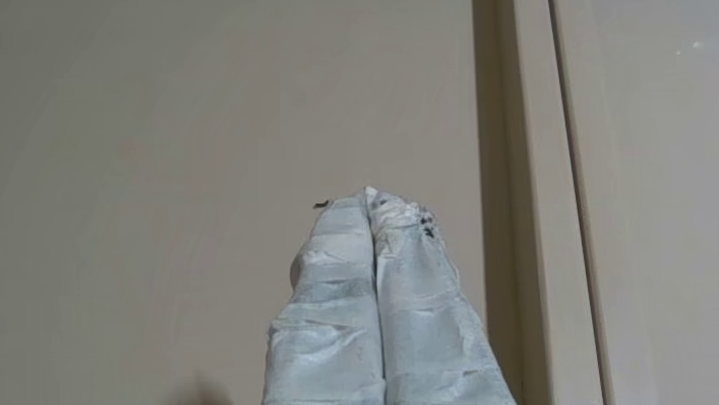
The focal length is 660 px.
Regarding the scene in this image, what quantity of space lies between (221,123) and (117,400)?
119 mm

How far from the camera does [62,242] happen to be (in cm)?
22.8

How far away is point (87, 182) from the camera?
9.60 inches

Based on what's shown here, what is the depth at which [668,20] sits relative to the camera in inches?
12.76

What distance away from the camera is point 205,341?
0.204 m

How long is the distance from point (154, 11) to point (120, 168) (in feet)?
0.308

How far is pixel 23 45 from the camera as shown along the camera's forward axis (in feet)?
0.948

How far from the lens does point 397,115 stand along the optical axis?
269 millimetres

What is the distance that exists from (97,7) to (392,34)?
5.46 inches

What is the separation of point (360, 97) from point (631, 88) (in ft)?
0.391

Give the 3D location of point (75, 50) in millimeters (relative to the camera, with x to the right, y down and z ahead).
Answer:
(-127, -68, 288)

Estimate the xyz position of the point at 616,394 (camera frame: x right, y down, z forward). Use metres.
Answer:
(0.075, 0.057, 0.193)

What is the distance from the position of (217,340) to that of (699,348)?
0.158 meters

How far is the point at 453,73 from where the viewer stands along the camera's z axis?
283mm

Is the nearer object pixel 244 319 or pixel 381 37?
pixel 244 319

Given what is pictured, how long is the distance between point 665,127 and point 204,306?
0.201 metres

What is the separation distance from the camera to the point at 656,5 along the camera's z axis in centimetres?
33.1

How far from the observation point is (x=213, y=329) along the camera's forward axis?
0.679ft

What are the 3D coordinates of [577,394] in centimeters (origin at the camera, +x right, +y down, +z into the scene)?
(6.3, 5.6, 19.2)
